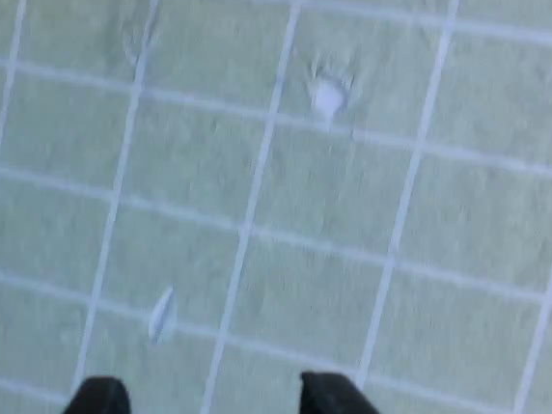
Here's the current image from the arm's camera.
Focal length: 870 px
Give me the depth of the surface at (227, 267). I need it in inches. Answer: approx. 11.6in
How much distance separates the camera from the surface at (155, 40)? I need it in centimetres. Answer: approx. 29.3cm
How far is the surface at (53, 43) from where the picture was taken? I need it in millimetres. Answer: approx. 300mm
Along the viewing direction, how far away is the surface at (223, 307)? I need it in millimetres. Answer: approx. 296mm
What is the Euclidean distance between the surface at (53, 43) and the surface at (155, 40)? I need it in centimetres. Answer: approx. 3.7cm
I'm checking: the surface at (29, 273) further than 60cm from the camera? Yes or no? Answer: no
